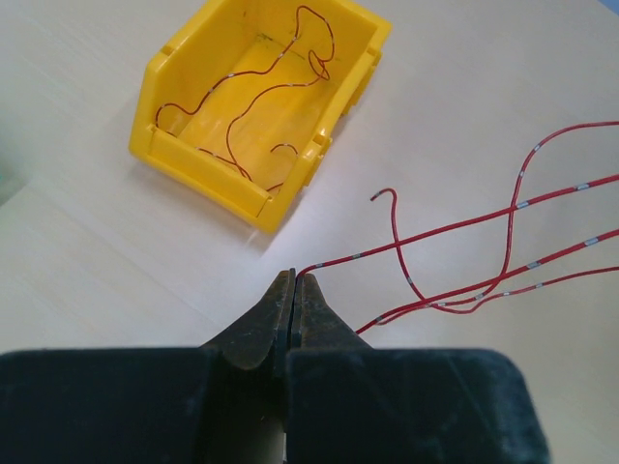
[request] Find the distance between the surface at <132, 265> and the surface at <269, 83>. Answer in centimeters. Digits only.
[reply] 19.4
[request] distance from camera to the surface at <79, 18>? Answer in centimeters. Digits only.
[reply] 32.1
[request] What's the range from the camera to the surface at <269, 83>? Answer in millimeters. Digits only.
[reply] 338
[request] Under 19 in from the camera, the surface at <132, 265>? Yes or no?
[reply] yes
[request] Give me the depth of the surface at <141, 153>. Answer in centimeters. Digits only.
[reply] 26.6
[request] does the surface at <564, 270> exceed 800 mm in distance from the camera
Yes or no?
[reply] no
